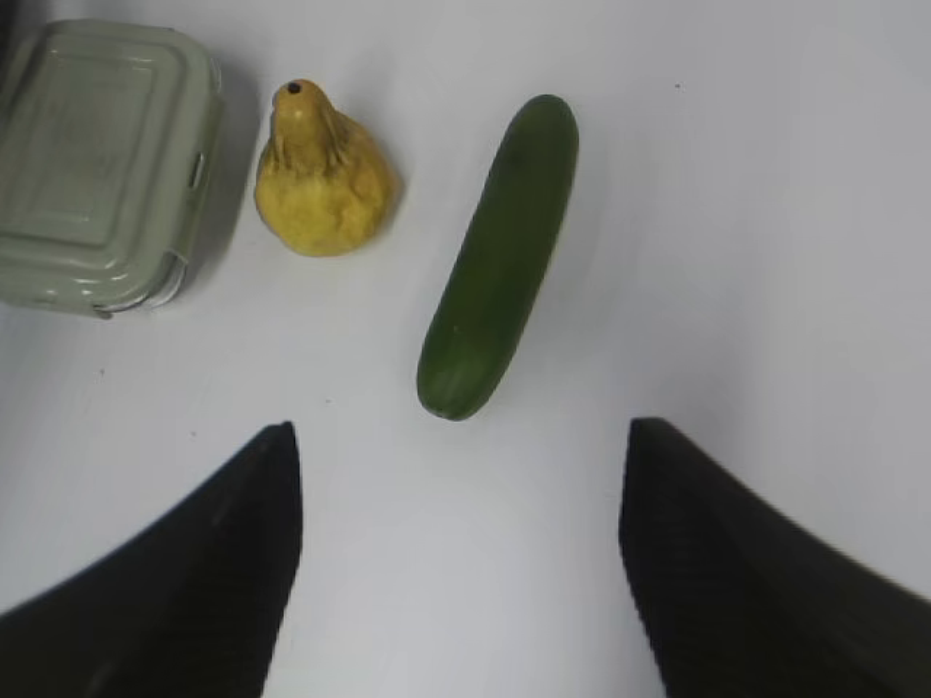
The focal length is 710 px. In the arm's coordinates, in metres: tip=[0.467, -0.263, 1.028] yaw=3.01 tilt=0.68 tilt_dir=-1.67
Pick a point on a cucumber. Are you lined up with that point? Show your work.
Cucumber: at (501, 250)
Where the gripper would land, going straight down: (464, 494)
Gap right in the image ≈ 0.018 m
Gap up in the image ≈ 0.113 m
Image right, in the arm's axes = (cos(yaw), sin(yaw)) = (cos(3.01), sin(3.01)) = (-0.991, 0.131)
Image up, in the arm's axes = (-sin(yaw), cos(yaw)) = (-0.131, -0.991)
Move = gap right * image right + gap up * image up = 0.018 * (-0.991, 0.131) + 0.113 * (-0.131, -0.991) = (-0.033, -0.110) m
Goal = tip + move = (0.467, -0.263) + (-0.033, -0.110) = (0.434, -0.373) m
Distance to move = sqrt((-0.033)^2 + (-0.110)^2) = 0.115 m
Lined up (within 0.02 m)? 0.115 >= 0.02, so no
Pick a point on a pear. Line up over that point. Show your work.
Pear: at (320, 175)
Where the gripper would land, going straight down: (464, 494)
Gap right in the image ≈ -0.065 m
Gap up in the image ≈ 0.143 m
Image right, in the arm's axes = (cos(yaw), sin(yaw)) = (cos(3.01), sin(3.01)) = (-0.991, 0.131)
Image up, in the arm's axes = (-sin(yaw), cos(yaw)) = (-0.131, -0.991)
Move = gap right * image right + gap up * image up = -0.065 * (-0.991, 0.131) + 0.143 * (-0.131, -0.991) = (0.046, -0.150) m
Goal = tip + move = (0.467, -0.263) + (0.046, -0.150) = (0.513, -0.413) m
Distance to move = sqrt(0.046^2 + (-0.150)^2) = 0.157 m
Lined up already (within 0.02 m)? 0.157 >= 0.02, so no
